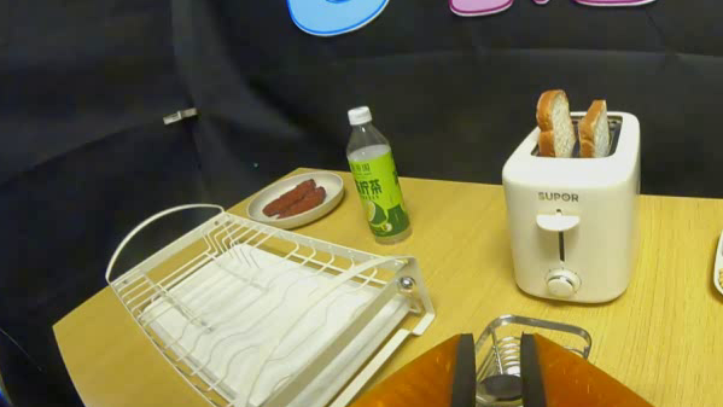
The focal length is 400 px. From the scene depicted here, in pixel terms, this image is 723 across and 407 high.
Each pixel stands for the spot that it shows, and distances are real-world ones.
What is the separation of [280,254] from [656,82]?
2.142 ft

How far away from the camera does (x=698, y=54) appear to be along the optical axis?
1.244 feet

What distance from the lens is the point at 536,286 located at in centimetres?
35.6

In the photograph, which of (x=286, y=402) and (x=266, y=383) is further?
(x=266, y=383)

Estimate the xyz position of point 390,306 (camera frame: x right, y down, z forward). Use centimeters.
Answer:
(2.5, 12.3, 40.7)

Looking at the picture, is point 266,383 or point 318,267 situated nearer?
point 266,383

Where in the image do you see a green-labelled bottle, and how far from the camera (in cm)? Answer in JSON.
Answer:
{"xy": [378, 180], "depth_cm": 50.9}

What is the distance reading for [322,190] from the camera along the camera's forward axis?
75.8 centimetres

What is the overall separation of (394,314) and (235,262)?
1.069 ft

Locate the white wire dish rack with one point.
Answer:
(262,307)

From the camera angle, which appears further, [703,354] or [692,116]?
[692,116]

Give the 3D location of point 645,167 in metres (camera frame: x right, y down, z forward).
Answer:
(0.454, -0.065, 0.518)

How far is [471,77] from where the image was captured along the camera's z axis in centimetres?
62.1

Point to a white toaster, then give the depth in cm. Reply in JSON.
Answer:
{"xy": [571, 222], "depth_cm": 28.1}

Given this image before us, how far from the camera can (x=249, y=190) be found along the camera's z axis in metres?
1.184

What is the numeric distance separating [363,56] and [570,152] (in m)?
0.515

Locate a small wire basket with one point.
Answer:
[571, 337]

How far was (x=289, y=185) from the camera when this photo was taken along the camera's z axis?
2.771 ft

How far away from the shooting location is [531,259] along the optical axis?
34.2 centimetres

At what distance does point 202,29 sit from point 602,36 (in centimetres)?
104.4

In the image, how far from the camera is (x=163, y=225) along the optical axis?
3.482 feet
